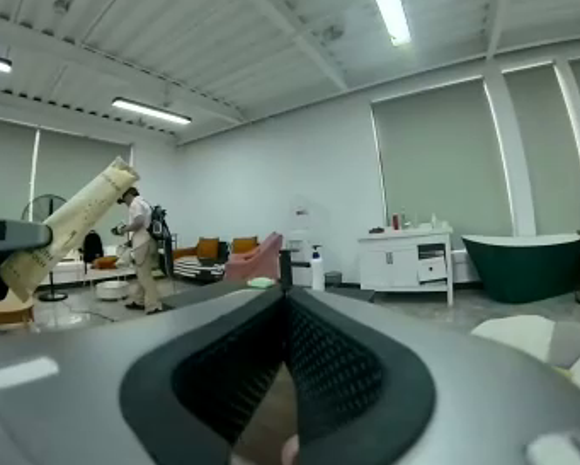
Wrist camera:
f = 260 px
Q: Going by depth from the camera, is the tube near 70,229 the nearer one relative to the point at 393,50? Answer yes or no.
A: yes
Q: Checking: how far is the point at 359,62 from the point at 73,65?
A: around 3.40 metres
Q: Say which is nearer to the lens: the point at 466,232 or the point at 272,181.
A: the point at 466,232
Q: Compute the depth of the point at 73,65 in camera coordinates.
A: around 1.94 metres
